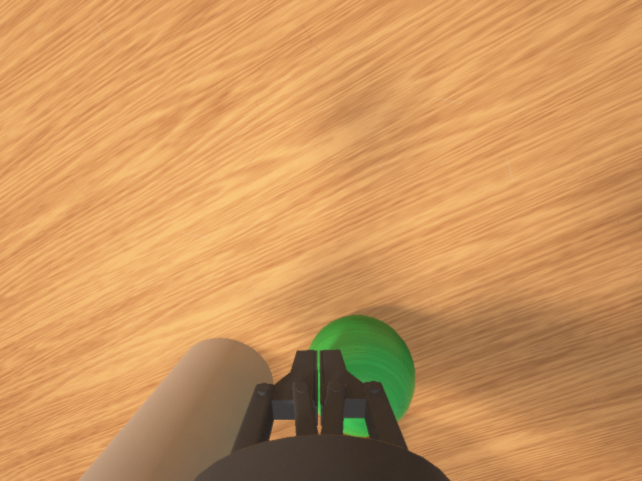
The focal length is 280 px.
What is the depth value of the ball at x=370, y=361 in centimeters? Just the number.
14.6
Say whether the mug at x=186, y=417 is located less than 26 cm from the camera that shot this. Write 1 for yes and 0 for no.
1
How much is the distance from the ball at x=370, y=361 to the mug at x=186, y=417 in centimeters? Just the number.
10.1
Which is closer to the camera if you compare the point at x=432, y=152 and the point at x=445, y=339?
point at x=432, y=152
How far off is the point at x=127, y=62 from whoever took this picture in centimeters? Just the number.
17.1
